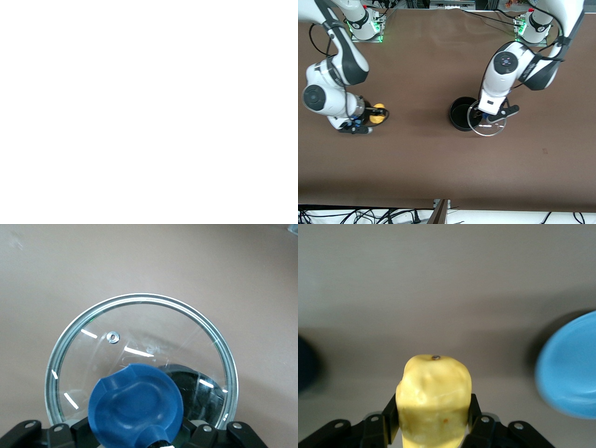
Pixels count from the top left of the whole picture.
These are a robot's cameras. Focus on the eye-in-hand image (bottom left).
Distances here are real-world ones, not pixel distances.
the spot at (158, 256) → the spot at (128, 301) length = 23.0 centimeters
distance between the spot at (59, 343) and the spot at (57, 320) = 21.8 centimeters
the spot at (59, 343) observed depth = 16.5 centimeters
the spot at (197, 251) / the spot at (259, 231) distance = 13.2 centimeters
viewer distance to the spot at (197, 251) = 35.8 centimeters
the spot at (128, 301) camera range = 16.8 centimeters
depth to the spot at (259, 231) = 35.9 centimeters
